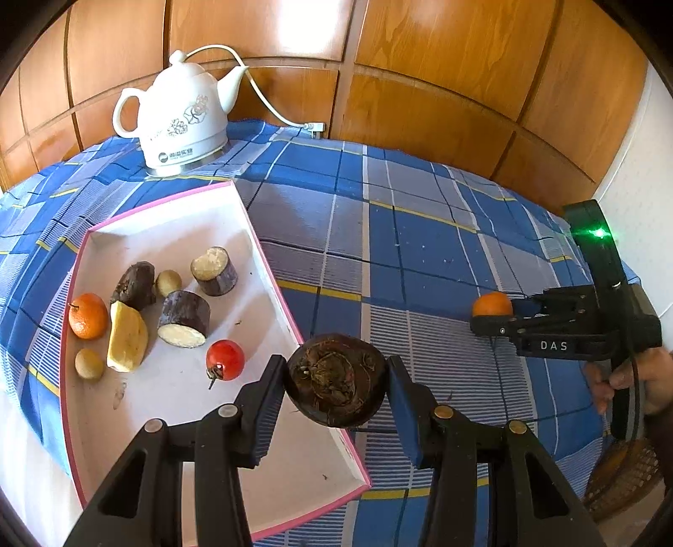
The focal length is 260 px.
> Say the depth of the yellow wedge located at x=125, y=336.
133 mm
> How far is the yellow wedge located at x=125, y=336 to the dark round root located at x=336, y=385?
148 mm
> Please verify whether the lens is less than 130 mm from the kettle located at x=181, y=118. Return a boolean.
False
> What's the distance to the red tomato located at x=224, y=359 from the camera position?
145 mm
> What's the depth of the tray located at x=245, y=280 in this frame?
209 mm
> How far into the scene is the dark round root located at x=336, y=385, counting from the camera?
99 mm
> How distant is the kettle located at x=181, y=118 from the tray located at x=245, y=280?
272 mm
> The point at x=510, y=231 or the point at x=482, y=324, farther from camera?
The point at x=510, y=231
